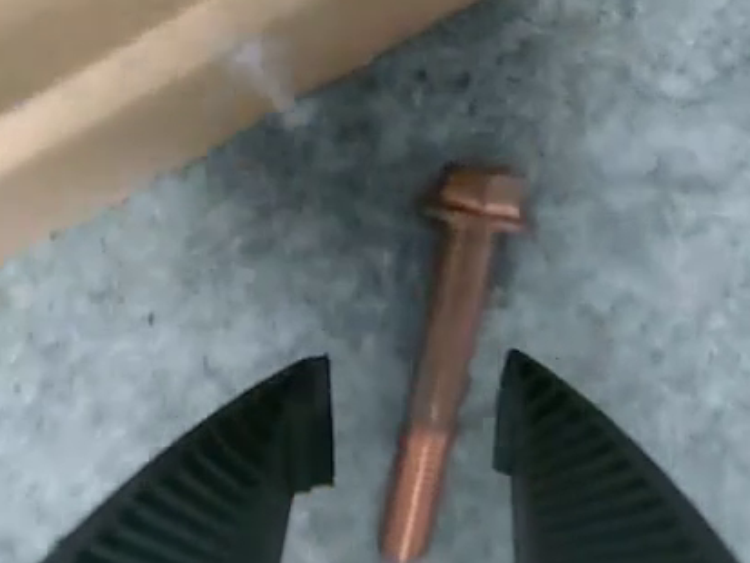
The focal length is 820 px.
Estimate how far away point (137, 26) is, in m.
0.153
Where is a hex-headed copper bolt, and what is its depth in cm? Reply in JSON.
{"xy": [476, 202], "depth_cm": 14.1}
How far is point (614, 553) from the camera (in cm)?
8.6
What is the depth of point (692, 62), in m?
0.152
